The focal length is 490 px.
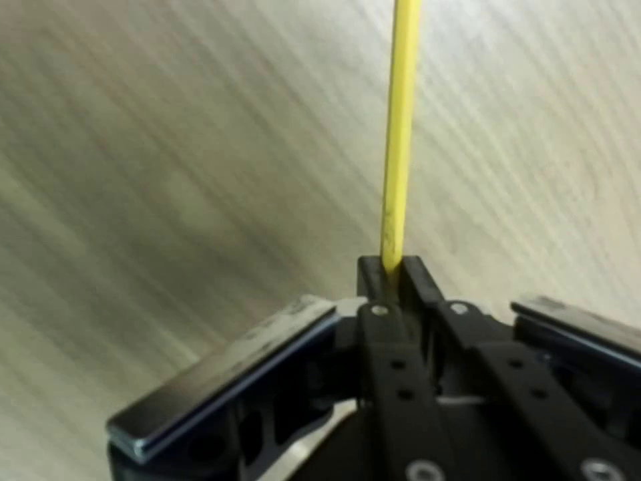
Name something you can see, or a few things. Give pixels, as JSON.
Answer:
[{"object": "yellow pencil", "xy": [398, 133]}]

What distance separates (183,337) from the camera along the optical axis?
318 mm

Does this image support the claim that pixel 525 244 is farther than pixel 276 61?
Yes

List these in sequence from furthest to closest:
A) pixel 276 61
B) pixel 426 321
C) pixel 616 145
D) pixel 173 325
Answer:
pixel 173 325 > pixel 616 145 > pixel 276 61 > pixel 426 321

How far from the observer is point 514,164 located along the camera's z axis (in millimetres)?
282

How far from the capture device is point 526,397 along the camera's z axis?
3.50 inches

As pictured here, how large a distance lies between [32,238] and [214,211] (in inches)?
4.27

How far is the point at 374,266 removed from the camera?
16.1 centimetres

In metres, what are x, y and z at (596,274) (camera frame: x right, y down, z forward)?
(0.175, 0.022, 0.314)

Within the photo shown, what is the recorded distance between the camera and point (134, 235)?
288 mm

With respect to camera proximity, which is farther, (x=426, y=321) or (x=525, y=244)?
(x=525, y=244)

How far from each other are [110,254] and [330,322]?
0.703 feet

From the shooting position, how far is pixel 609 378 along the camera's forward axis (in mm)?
107

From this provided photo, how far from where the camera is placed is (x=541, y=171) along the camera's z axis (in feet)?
0.93

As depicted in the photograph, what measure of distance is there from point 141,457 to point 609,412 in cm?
9.6

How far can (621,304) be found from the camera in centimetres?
32.4

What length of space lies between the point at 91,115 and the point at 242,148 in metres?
0.08

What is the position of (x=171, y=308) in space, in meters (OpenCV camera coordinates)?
(-0.095, 0.043, 0.309)
